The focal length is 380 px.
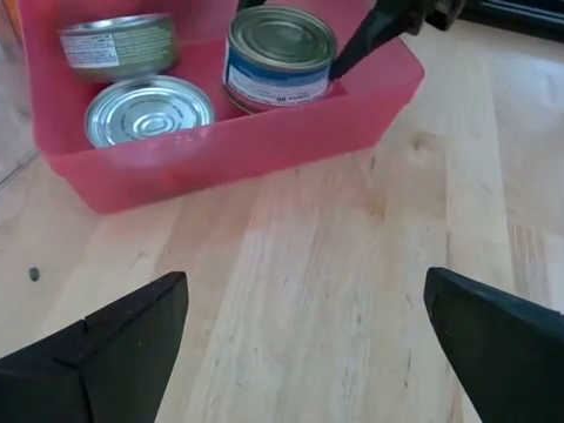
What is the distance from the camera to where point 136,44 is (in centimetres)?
26.3

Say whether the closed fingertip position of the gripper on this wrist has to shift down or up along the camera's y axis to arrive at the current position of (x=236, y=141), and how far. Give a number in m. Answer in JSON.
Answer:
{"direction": "up", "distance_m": 0.064}

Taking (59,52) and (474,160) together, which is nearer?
(59,52)

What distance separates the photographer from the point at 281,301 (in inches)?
9.22

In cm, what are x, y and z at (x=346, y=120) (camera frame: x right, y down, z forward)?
(4.4, -6.2, 26.4)

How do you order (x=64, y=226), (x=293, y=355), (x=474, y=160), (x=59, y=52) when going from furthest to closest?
1. (x=474, y=160)
2. (x=59, y=52)
3. (x=64, y=226)
4. (x=293, y=355)

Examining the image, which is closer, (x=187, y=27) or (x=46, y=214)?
(x=46, y=214)

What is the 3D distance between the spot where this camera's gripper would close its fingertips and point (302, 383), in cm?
12.5

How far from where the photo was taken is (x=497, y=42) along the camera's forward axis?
42.3 centimetres

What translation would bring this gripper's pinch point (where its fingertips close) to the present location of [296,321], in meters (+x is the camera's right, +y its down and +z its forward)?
(0.002, 0.046, 0.119)

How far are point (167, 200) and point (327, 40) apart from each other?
0.534 ft

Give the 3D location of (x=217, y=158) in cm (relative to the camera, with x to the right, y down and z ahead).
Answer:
(-4.1, -3.4, 24.3)

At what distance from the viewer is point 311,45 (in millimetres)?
273

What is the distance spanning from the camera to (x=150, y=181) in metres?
0.237

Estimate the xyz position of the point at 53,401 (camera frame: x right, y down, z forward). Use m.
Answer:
(-0.032, 0.026, 0.051)

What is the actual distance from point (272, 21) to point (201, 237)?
16.5cm

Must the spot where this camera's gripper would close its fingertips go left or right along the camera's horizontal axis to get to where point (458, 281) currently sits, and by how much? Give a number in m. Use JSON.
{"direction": "right", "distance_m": 0.037}

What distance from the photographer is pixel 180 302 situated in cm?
9.9

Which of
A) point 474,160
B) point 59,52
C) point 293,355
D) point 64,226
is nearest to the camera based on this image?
point 293,355

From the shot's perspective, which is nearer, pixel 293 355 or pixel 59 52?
pixel 293 355

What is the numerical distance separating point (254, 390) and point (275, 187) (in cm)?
13.8

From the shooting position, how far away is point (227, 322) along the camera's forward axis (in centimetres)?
22.3

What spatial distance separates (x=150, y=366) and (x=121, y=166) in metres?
0.159

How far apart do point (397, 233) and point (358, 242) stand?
1.21 inches

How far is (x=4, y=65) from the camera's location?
315 millimetres

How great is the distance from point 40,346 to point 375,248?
0.743 ft

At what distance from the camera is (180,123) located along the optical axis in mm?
261
